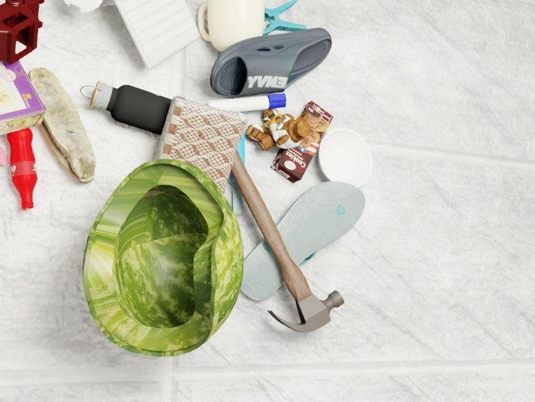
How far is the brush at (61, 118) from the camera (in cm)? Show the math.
Opposite edges: (37, 67), (85, 183)
Real span across the view ≈ 19.0 cm
Span in pixels = sqrt((85 - 37)^2 + (183 - 67)^2) = 126 px
Focal length ≈ 630 px
Depth = focal length * real span / span in pixels = 630 * 19.0 / 126 = 95.0 cm
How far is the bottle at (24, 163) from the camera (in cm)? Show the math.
Opposite edges: (19, 130), (27, 208)
Real span across the view ≈ 11.6 cm
Span in pixels = sqrt((27 - 19)^2 + (208 - 130)^2) = 78 px
Depth = focal length * real span / span in pixels = 630 * 11.6 / 78 = 93.7 cm
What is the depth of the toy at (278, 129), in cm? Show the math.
Opposite edges: (250, 125), (305, 138)
Real span across the view ≈ 9.5 cm
Span in pixels = sqrt((305 - 250)^2 + (138 - 125)^2) = 57 px
Depth = focal length * real span / span in pixels = 630 * 9.5 / 57 = 105.0 cm
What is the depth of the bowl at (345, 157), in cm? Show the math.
Opposite edges: (345, 128), (345, 183)
Real span across the view ≈ 9.9 cm
Span in pixels = 183 - 128 = 55 px
Depth = focal length * real span / span in pixels = 630 * 9.9 / 55 = 113.4 cm
